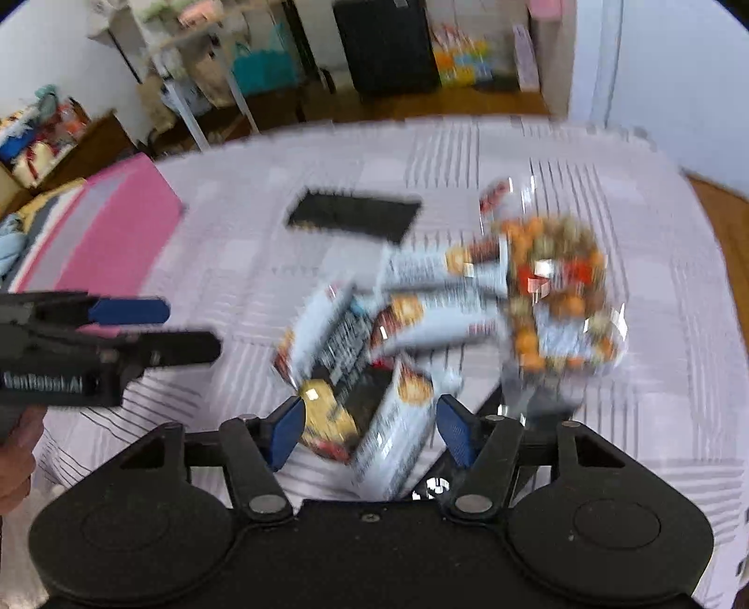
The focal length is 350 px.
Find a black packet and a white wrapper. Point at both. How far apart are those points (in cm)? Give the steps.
Black packet: pixel (383, 219), depth ≈ 32.4 cm
White wrapper: pixel (401, 426), depth ≈ 21.2 cm
Gap in the image plane ≈ 16.4 cm
Depth gap = 32.4 − 21.2 = 11.2 cm
Total distance = √(gap in the image plane² + depth gap²) = √(16.4² + 11.2²) = 19.9 cm
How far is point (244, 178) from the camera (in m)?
0.442
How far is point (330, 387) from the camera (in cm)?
24.0
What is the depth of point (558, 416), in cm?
19.5
